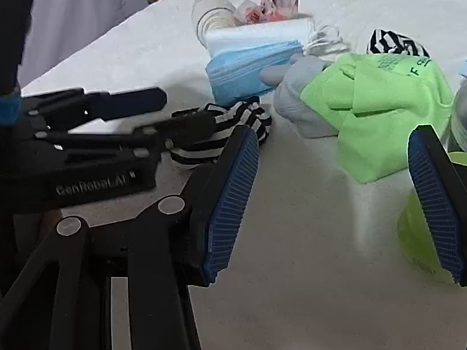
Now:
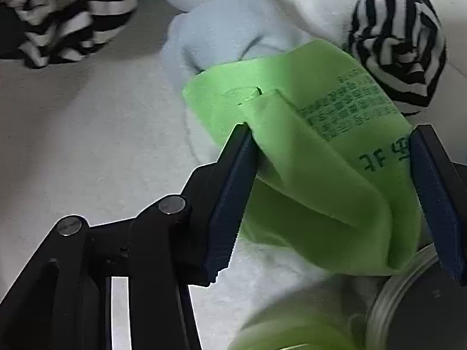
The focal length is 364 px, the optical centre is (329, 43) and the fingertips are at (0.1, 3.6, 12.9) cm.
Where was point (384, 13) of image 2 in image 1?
[382, 47]
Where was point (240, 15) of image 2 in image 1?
[311, 64]
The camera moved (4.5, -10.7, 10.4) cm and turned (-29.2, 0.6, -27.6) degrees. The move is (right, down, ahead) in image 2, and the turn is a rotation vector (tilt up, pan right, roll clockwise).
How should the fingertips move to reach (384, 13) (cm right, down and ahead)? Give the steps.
Match in image 1: (382, 47)
Lens distortion: small
With the camera's turn undone = (382, 47) rotated by (29.2, -0.6, 27.6) degrees = (423, -118)
Parallax in y = -118 - 13 = -131 px
Pixels from centre = -118 - 43 = -161 px
Depth = (focal length * move down - pixels from centre * move ahead) / parallax = (364 * (-10.7) - (-161) * 10.4) / (-131) = (-3894.8 - (-1674.4)) / (-131) = -2220.4 / (-131) = 16.9 cm
Right of the camera = (x - centre x) * depth / focal length = (384 - 329) * 16.9 / 364 = 2.6 cm
Down from the camera = (y - centre y) * depth / focal length = (13 - 43) * 16.9 / 364 = -1.4 cm
Offset = (right, down, depth) - fingertips = (2.6, -1.4, 16.9) - (0.1, 3.6, 12.9) = (2.5, -5.0, 4.0) cm
Between the fingers? no
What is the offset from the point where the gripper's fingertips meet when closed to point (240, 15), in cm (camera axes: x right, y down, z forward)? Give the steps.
Match in image 1: (311, 64)
Lens distortion: small
With the camera's turn undone = (311, 64) rotated by (29.2, -0.6, 27.6) degrees = (345, -139)
Parallax in y = -139 - 15 = -154 px
Pixels from centre = -139 - 43 = -182 px
Depth = (focal length * move down - pixels from centre * move ahead) / parallax = (364 * (-10.7) - (-182) * 10.4) / (-154) = (-3894.8 - (-1892.8)) / (-154) = -2002 / (-154) = 13.0 cm
Right of the camera = (x - centre x) * depth / focal length = (240 - 329) * 13.0 / 364 = -3.2 cm
Down from the camera = (y - centre y) * depth / focal length = (15 - 43) * 13.0 / 364 = -1.0 cm
Offset = (right, down, depth) - fingertips = (-3.2, -1.0, 13.0) - (0.1, 3.6, 12.9) = (-3.3, -4.6, 0.1) cm
Between the fingers? no
